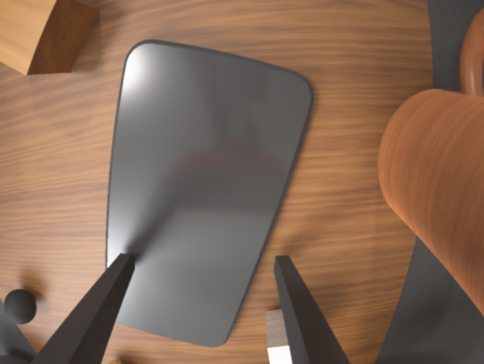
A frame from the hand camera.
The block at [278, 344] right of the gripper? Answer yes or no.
yes
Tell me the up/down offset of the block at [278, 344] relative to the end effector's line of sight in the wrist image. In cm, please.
3.8 cm down
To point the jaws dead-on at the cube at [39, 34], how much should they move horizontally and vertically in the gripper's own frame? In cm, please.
5.3 cm to the left, 10.2 cm up
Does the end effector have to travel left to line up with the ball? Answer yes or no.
yes
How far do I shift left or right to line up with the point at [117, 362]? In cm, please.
6.8 cm to the left
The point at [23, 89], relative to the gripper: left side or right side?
left
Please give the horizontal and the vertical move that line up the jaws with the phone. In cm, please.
0.0 cm to the left, 4.1 cm up
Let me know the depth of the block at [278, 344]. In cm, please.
12.8 cm
